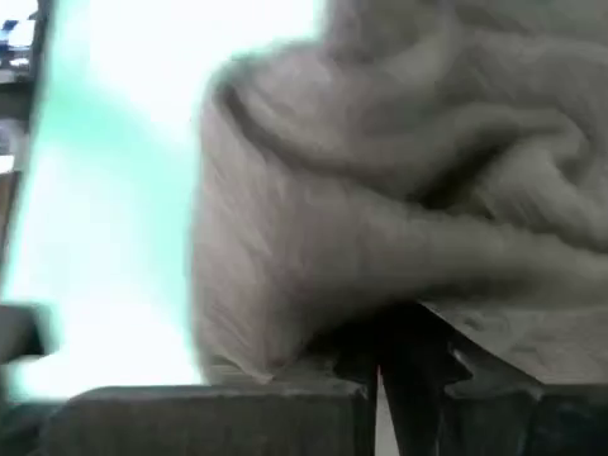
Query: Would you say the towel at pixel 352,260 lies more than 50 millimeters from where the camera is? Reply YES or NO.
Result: YES.
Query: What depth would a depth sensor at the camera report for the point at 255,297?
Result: 119 millimeters.
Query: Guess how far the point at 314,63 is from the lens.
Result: 116 millimeters.
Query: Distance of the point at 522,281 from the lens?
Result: 100 millimeters.
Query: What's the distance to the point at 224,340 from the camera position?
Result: 126 millimeters.
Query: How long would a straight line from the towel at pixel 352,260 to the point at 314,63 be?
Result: 56 millimeters.
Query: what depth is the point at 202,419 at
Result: 37 millimeters.
